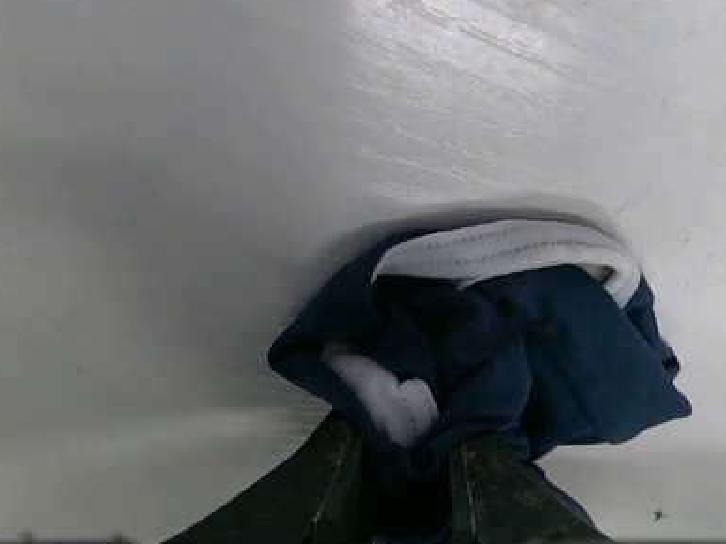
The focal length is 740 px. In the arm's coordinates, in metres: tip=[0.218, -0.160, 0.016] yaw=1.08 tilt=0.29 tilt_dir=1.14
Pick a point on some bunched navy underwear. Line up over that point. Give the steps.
Bunched navy underwear: at (531, 355)
Where the gripper would land: (413, 407)
Error right in the image ≈ 0.025 m
Error up in the image ≈ 0.009 m
Image right, in the arm's axes = (cos(yaw), sin(yaw)) = (cos(1.08), sin(1.08)) = (0.471, 0.882)
Image up, in the arm's axes = (-sin(yaw), cos(yaw)) = (-0.882, 0.471)
Move = error right × image right + error up × image up = 0.025 × (0.471, 0.882) + 0.009 × (-0.882, 0.471) = (0.004, 0.026) m
New position = tip + move = (0.218, -0.160) + (0.004, 0.026) = (0.222, -0.134) m
Length of the move = √(0.004² + 0.026²) = 0.026 m
Lined up before the move (within 0.02 m)? 0.026 ≥ 0.02, so no
